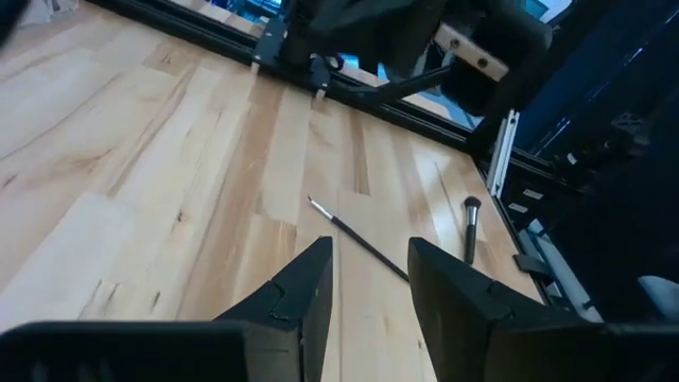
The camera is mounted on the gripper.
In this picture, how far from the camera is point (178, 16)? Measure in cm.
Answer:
The depth is 51.9 centimetres.
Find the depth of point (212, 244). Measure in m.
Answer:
Close to 0.285 metres.
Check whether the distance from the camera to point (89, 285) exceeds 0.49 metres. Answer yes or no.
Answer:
no
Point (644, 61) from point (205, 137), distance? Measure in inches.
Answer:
Somewhere around 103.1 inches.
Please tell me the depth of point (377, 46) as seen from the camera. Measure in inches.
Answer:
Its depth is about 7.8 inches.
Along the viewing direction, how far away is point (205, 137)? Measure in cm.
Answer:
Roughly 37.4 centimetres from the viewpoint.
